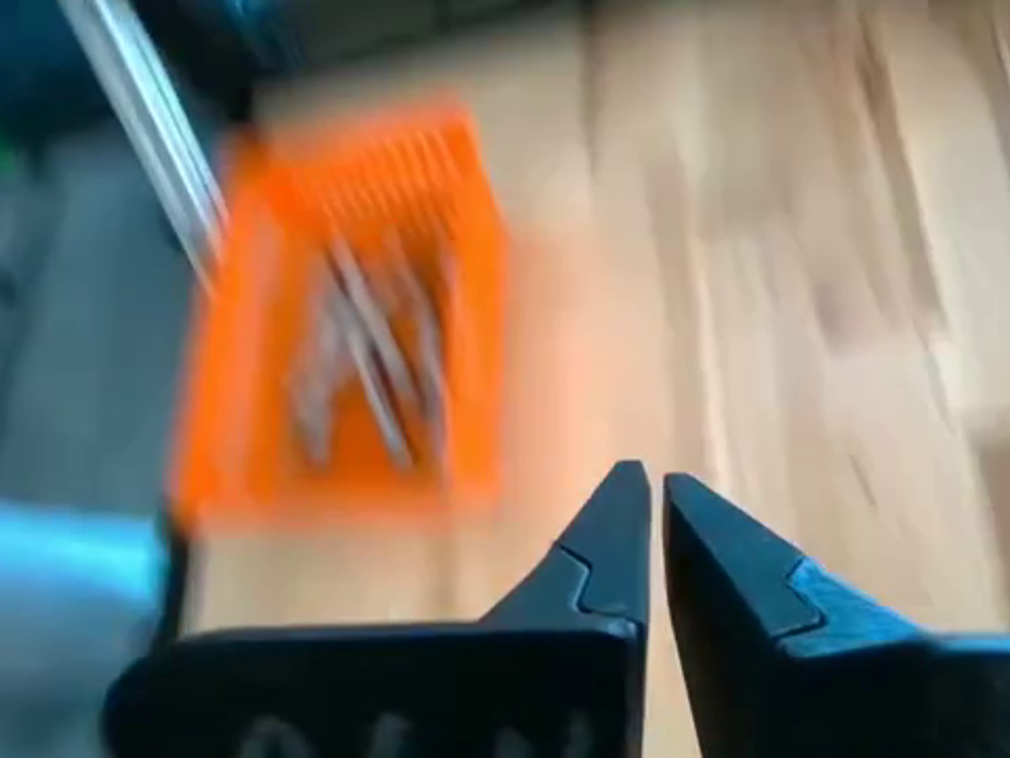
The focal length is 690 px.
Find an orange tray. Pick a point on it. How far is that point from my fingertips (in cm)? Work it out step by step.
Where the fingertips would meet: pixel (669, 497), depth ≈ 10.9 cm
Orange tray: pixel (365, 182), depth ≈ 29.1 cm
Ahead = object depth - fingertip depth = 29.1 - 10.9 = 18.2 cm
Right of the fingertips ≈ -11.2 cm
Down from the fingertips ≈ -10.3 cm
Straight-line distance = √(ahead² + right² + down²) = √(18.2² + (-11.2)² + (-10.3)²) = 23.7 cm
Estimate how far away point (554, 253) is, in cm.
29.9
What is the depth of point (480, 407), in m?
0.255
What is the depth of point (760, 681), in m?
0.062
